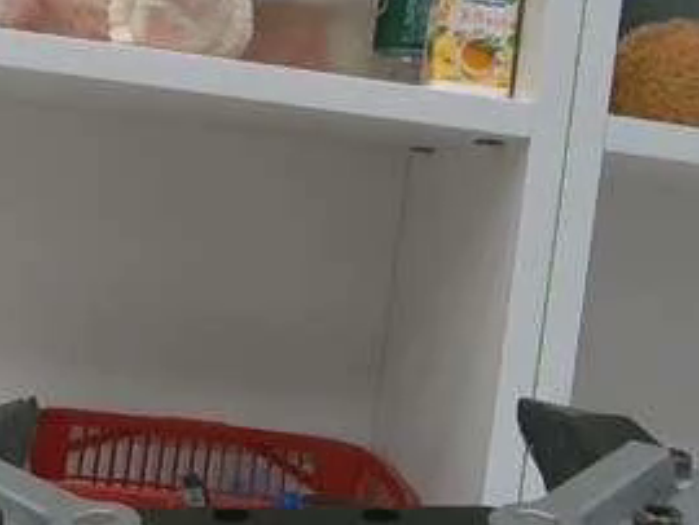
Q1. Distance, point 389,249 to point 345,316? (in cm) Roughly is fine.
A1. 6cm

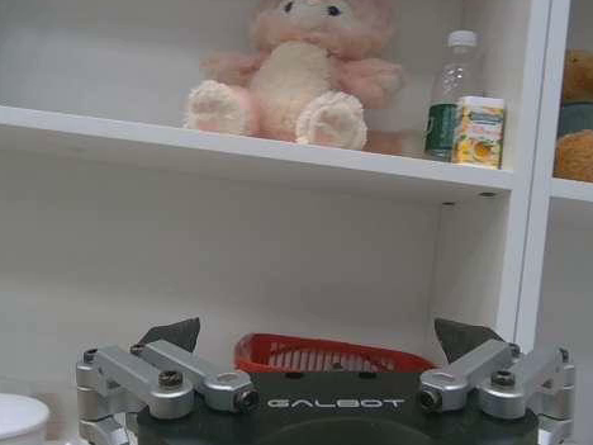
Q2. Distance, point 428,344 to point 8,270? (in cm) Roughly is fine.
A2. 61cm

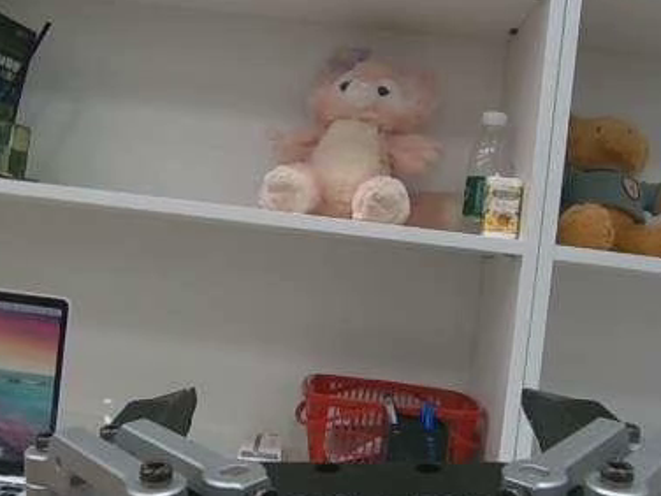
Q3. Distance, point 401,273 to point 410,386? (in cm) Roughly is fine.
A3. 18cm

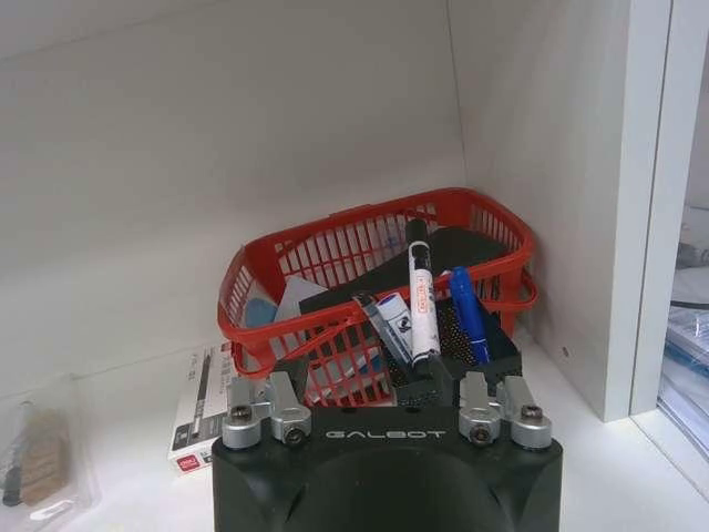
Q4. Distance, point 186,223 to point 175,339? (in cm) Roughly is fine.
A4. 15cm

